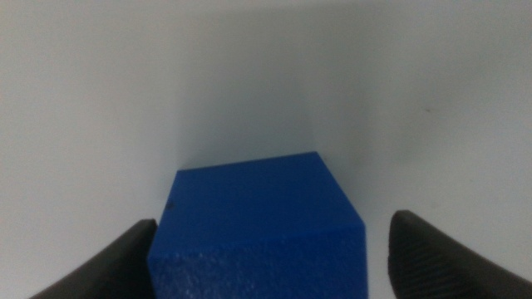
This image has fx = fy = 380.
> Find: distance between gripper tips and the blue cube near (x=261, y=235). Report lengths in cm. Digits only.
2.9
